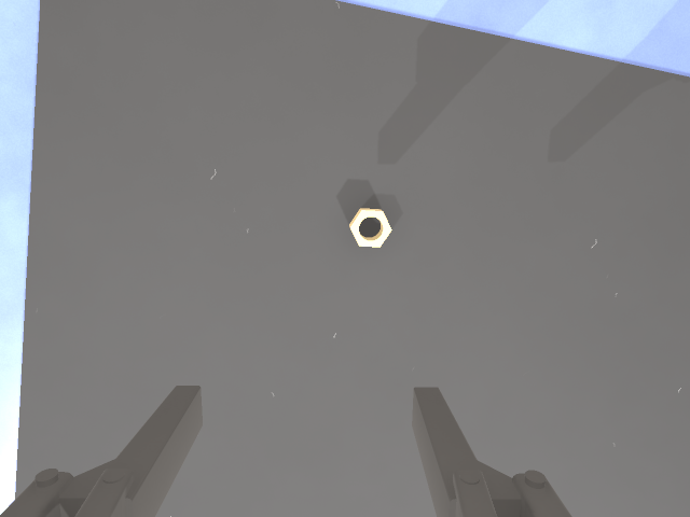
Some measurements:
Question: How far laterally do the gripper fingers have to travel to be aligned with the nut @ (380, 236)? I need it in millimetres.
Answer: From here, 32 mm right.

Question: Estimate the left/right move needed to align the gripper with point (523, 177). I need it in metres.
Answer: 0.111 m right to line up with point (523, 177).

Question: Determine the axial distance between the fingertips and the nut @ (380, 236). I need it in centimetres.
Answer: 10.2 cm along the approach axis.

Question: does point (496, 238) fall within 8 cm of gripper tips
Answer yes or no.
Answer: no

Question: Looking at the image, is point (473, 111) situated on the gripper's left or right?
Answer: That's right.

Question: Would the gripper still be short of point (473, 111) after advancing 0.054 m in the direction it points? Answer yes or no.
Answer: yes

